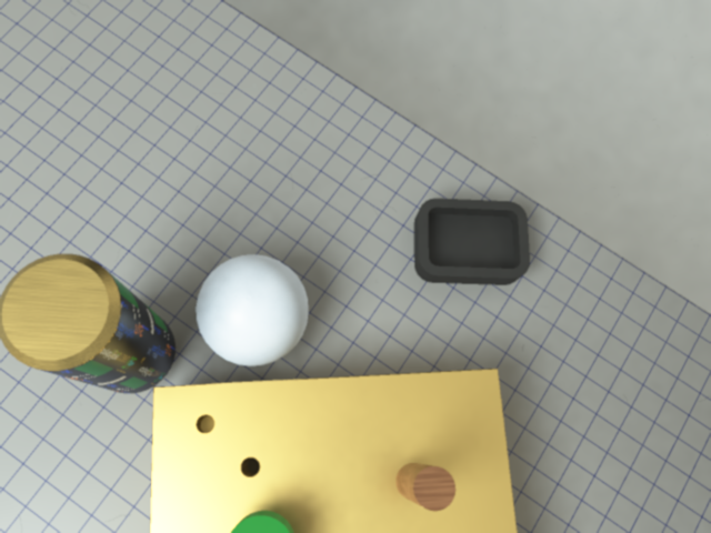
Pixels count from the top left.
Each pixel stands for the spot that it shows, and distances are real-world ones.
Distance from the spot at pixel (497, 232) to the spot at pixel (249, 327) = 0.19m
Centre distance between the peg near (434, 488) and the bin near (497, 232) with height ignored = 0.16m
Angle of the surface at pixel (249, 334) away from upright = 53 deg
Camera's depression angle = 74 deg
